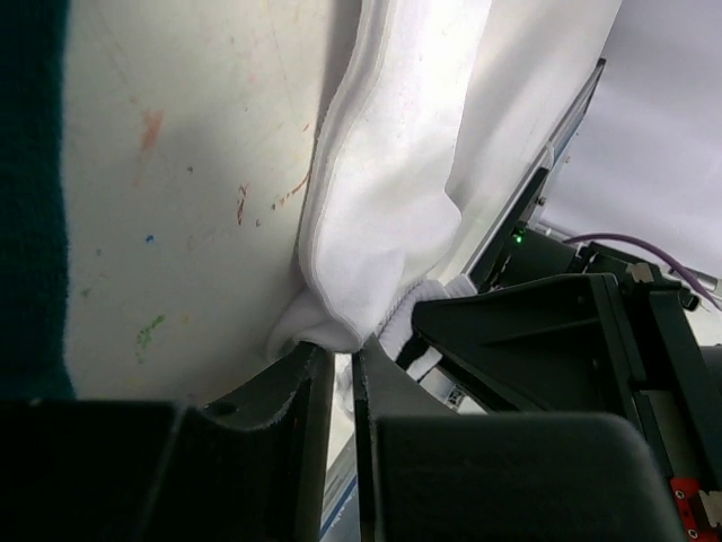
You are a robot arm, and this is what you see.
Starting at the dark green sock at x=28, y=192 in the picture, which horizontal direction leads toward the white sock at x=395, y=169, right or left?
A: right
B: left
A
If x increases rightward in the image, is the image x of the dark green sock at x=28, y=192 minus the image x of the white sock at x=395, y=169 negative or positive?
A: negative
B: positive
A
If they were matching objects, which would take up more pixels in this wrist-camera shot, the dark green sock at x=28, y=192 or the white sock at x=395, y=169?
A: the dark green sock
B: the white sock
A
